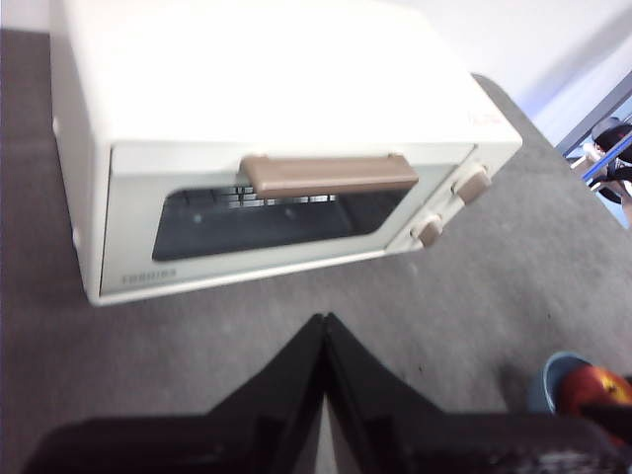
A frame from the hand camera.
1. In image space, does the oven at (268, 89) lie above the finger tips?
Yes
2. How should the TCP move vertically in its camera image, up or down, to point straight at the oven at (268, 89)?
Up
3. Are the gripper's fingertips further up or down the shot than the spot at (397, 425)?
Up
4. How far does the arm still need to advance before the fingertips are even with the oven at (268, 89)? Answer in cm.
Approximately 22 centimetres
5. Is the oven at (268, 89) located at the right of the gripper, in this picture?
No
